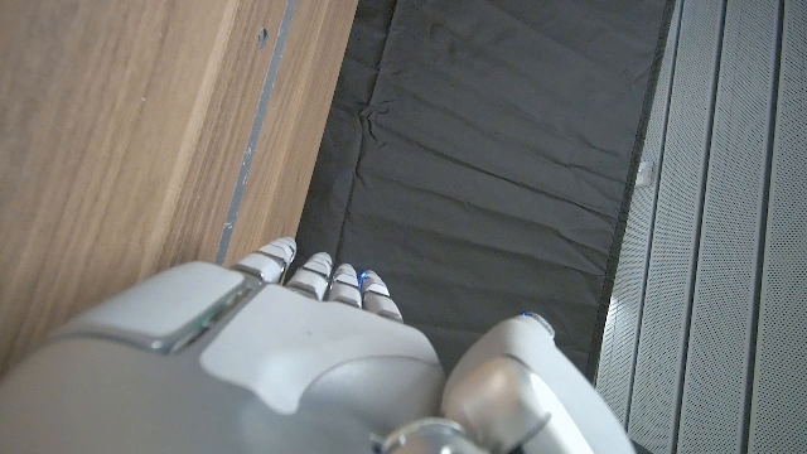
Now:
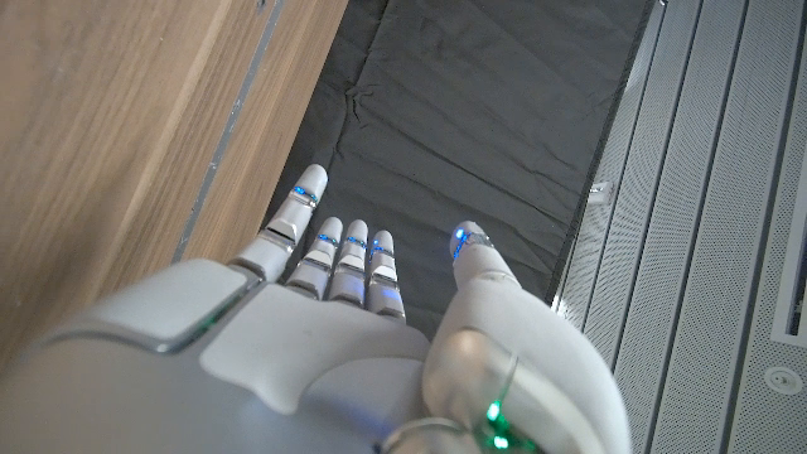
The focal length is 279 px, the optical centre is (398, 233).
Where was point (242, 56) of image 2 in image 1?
[248, 98]
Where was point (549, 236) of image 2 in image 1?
[595, 233]
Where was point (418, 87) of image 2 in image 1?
[433, 96]
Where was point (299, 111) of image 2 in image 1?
[315, 142]
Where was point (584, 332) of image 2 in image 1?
[642, 329]
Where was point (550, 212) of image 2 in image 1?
[594, 206]
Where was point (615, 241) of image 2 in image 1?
[666, 222]
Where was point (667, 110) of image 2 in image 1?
[707, 73]
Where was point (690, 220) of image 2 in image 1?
[755, 191]
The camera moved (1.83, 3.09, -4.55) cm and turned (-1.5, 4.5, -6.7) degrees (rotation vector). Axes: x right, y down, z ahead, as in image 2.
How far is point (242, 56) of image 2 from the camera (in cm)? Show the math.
In image 1: (248, 98)
Lens distortion: small, but non-square pixels can throw off triangulation
Depth ≈ 26.0 cm
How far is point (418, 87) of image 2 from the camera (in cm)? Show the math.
In image 1: (433, 96)
Lens distortion: small, but non-square pixels can throw off triangulation
Depth ≈ 71.5 cm
